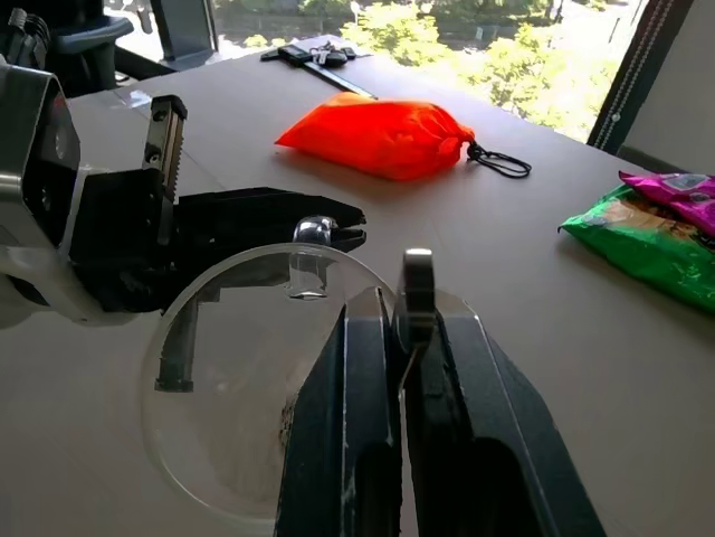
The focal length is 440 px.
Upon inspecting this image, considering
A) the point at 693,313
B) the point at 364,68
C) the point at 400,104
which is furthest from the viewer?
the point at 364,68

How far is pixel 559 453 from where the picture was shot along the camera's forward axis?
0.06 meters

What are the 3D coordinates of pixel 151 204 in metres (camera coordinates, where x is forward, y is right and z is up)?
(0.156, -0.073, 0.025)

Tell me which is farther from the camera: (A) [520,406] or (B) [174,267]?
(B) [174,267]

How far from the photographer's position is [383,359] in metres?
0.07

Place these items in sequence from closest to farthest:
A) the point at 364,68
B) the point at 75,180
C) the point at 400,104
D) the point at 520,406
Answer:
the point at 520,406
the point at 75,180
the point at 400,104
the point at 364,68

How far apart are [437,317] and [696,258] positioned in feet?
1.26

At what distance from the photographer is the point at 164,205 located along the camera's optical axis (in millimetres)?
165

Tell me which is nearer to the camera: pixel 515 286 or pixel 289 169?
pixel 515 286

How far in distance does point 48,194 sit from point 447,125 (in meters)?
0.40

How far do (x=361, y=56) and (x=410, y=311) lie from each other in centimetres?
75.4

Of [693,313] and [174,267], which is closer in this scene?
[174,267]

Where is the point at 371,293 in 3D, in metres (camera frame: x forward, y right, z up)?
(0.089, 0.003, -0.004)

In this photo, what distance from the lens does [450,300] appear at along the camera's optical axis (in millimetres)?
84

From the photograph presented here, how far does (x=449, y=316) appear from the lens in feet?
0.26

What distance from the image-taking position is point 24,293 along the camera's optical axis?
0.533ft

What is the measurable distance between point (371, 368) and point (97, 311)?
145 millimetres

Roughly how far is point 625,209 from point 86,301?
1.398 ft

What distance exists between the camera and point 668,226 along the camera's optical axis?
383 millimetres

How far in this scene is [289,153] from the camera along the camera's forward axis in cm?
49.6

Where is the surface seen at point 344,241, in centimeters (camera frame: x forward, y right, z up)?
(17.1, -0.5, 1.3)

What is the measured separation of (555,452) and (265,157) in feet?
1.55

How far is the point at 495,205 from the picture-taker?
17.68 inches
